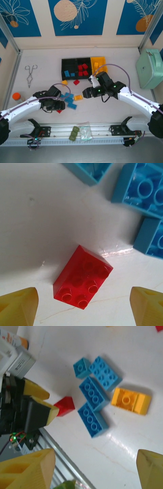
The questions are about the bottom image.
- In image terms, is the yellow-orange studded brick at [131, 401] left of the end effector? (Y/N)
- N
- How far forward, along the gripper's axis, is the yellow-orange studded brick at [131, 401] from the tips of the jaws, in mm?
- roughly 125 mm
